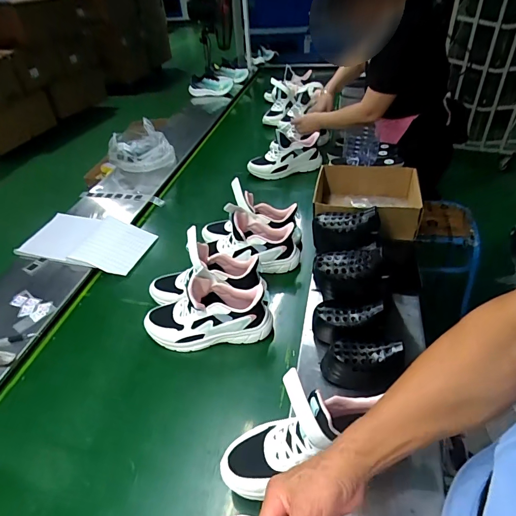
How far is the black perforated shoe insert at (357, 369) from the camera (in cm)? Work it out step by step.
Opposite edges: (319, 365), (404, 366)
Physical size: about 14.8 cm
Size in pixels = sqrt((404 - 319)^2 + (366 - 365)^2) = 85 px
Focal length: about 360 px
Depth = focal length * physical size / size in pixels = 360 * 14.8 / 85 = 62.7 cm
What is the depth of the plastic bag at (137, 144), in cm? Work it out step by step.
Opposite edges: (107, 151), (175, 152)
Physical size: about 25.4 cm
Size in pixels = sqrt((175 - 107)^2 + (152 - 151)^2) = 68 px
Depth = focal length * physical size / size in pixels = 360 * 25.4 / 68 = 134.5 cm
